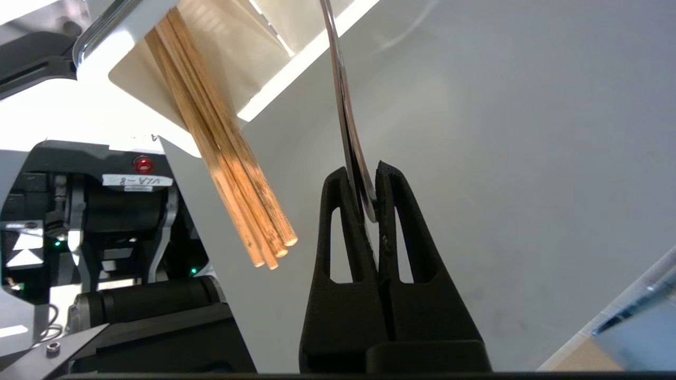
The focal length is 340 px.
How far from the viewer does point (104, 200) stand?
60.3cm

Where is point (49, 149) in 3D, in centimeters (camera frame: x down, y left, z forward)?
(-6.1, 39.2, 46.8)

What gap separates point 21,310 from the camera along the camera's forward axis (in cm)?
58.2

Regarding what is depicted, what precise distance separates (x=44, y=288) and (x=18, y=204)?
19.1 centimetres

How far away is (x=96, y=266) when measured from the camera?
63.0 centimetres

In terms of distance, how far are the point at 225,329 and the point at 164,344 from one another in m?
0.067

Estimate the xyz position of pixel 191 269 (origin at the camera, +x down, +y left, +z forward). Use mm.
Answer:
(171, 325, 772)

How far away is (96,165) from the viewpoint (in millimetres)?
513

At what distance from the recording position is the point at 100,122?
1.575 ft

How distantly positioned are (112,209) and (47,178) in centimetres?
11.0

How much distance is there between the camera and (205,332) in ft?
1.289

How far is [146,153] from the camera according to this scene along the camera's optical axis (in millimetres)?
539

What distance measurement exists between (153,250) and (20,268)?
0.200 metres

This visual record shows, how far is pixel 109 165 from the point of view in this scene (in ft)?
1.711

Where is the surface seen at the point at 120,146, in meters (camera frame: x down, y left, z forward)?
(-0.071, 0.323, 0.512)

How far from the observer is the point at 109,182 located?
1.768 feet

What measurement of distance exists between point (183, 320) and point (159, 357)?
5.5cm

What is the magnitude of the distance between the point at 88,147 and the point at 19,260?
263 mm
